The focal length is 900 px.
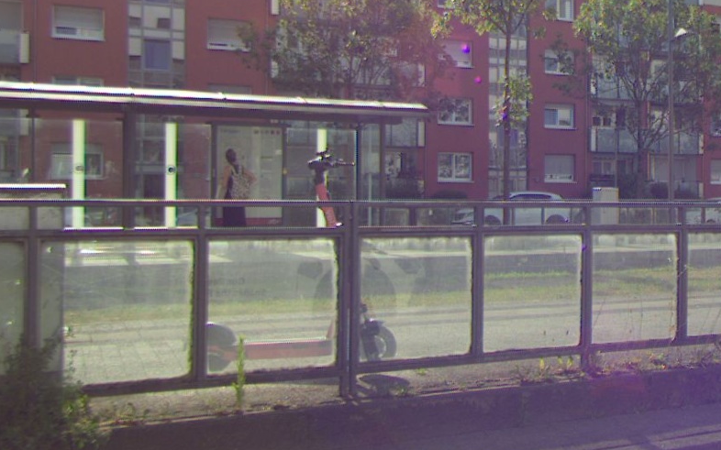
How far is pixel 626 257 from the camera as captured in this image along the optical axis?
1569cm

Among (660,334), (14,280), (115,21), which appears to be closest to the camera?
(14,280)

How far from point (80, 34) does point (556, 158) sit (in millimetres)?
21932

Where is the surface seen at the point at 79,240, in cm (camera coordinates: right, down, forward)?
(-122, 6, 441)

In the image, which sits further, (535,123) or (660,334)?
(535,123)

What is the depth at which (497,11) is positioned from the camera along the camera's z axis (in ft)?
56.7

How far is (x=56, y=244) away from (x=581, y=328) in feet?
9.11

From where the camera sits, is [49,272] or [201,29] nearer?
[49,272]

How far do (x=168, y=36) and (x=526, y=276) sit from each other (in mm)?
31182

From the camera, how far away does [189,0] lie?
3908 cm

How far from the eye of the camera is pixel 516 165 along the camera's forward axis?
144ft

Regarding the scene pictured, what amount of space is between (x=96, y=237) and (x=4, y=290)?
17.9 inches

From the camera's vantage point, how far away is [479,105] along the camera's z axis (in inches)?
1694

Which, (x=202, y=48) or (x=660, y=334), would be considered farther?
(x=202, y=48)

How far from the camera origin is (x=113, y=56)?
126ft

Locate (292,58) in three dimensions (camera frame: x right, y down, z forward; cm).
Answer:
(-212, -530, 3064)

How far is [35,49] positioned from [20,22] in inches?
43.1

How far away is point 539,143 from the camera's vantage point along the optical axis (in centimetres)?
4404

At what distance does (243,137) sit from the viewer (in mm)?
16926

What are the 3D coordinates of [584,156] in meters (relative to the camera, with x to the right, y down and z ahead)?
(11.42, -3.35, 44.83)

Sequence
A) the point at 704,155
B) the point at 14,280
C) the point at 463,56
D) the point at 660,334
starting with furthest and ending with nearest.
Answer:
1. the point at 704,155
2. the point at 463,56
3. the point at 660,334
4. the point at 14,280

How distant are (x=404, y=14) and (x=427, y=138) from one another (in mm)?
15392

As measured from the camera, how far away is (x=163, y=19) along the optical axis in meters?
39.0
